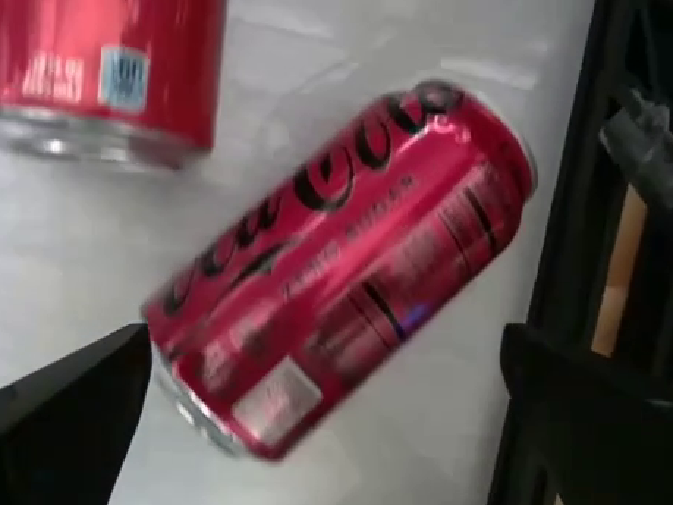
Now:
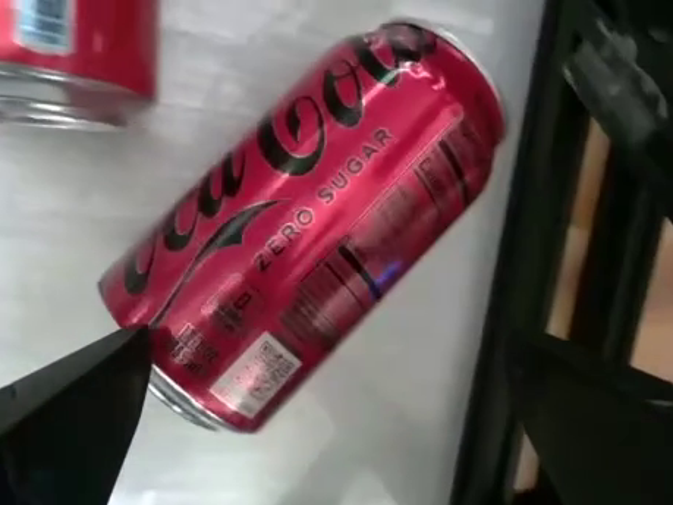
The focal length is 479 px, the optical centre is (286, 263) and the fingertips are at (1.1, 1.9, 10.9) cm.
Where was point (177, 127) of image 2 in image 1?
[226, 173]
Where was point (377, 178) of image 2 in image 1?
[402, 221]
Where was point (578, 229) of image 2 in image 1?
[615, 288]
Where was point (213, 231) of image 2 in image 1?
[246, 262]
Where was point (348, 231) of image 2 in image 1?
[372, 269]
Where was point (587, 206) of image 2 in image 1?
[624, 267]
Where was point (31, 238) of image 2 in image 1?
[85, 266]
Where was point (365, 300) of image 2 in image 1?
[390, 340]
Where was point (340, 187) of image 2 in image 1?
[366, 227]
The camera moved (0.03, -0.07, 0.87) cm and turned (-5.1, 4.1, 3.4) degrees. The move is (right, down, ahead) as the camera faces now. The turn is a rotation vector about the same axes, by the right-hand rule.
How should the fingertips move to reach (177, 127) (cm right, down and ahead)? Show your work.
Match in image 1: (226, 173)
Lens distortion: small
Corrected for the turn = (226, 173) rotated by (5.1, -4.1, -3.4) degrees = (182, 132)
Parallax in x = 182 - 177 = 5 px, too small to triangulate
Depth by eye ≈ 16.7 cm
Right of the camera = (x - centre x) * depth / focal length = (177 - 286) * 16.7 / 479 = -3.8 cm
Down from the camera = (y - centre y) * depth / focal length = (127 - 263) * 16.7 / 479 = -4.7 cm
Offset = (right, down, depth) - fingertips = (-3.8, -4.7, 16.7) - (1.1, 1.9, 10.9) = (-4.9, -6.6, 5.8) cm
Between the fingers? no
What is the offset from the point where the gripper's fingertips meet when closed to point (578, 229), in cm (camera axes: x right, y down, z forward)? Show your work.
Match in image 1: (615, 288)
Lens distortion: small, but the shift is too small to rely on once the turn is undone
Depth by eye ≈ 21.1 cm
Right of the camera = (x - centre x) * depth / focal length = (578 - 286) * 21.1 / 479 = 12.9 cm
Down from the camera = (y - centre y) * depth / focal length = (229 - 263) * 21.1 / 479 = -1.5 cm
Offset = (right, down, depth) - fingertips = (12.9, -1.5, 21.1) - (1.1, 1.9, 10.9) = (11.8, -3.4, 10.2) cm
Between the fingers? no
